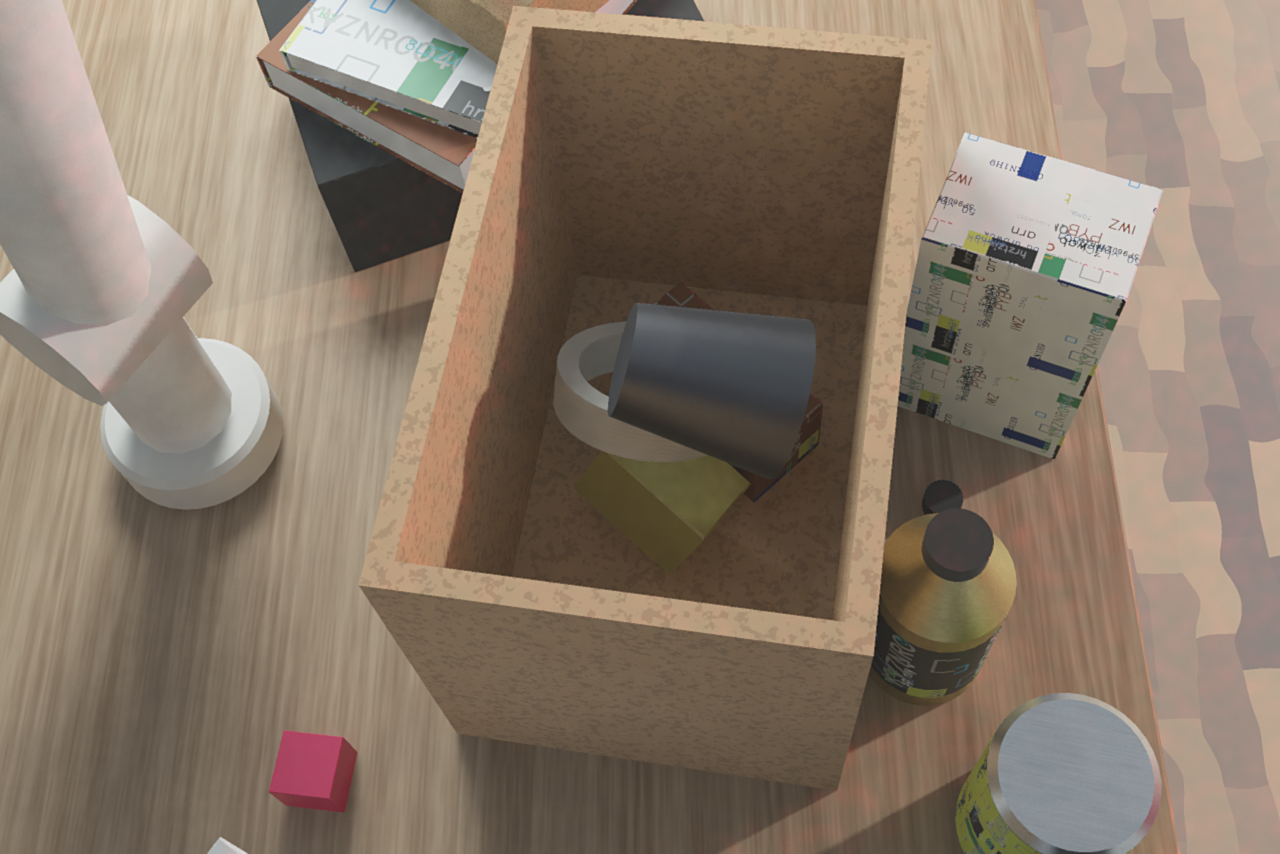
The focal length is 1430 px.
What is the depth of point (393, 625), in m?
0.600
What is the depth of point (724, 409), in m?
0.640
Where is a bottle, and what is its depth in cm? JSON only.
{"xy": [939, 605], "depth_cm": 64.6}
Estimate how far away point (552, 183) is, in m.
0.773
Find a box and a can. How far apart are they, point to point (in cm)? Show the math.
Box: pixel (1019, 291), depth ≈ 68.3 cm
Can: pixel (1060, 782), depth ≈ 61.7 cm
Gap in the image plane ≈ 21.8 cm
Depth gap = 68.3 − 61.7 = 6.6 cm
Straight-line distance = √(gap in the image plane² + depth gap²) = √(21.8² + 6.6²) = 22.8 cm
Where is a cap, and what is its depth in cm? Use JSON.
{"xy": [941, 497], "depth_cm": 78.6}
